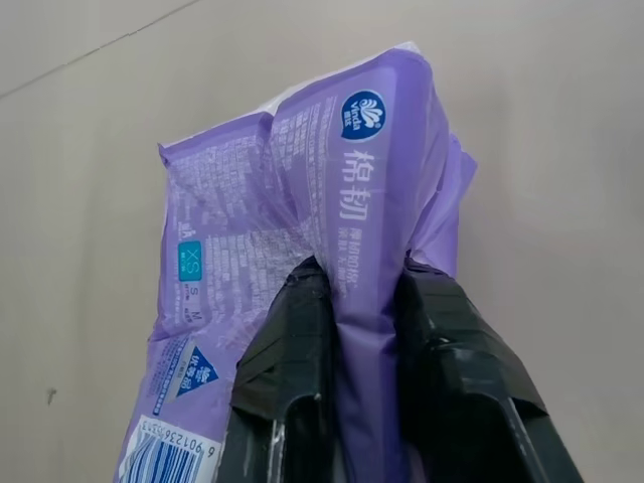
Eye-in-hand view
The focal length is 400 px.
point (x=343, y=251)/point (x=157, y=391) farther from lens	point (x=157, y=391)
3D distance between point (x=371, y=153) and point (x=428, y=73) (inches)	0.9
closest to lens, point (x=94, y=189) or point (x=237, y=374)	point (x=237, y=374)
